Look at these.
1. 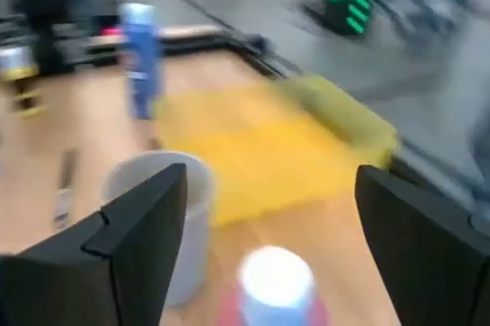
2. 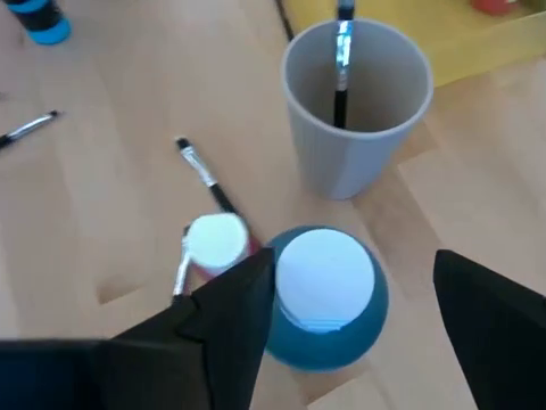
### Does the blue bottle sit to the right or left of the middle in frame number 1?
Left

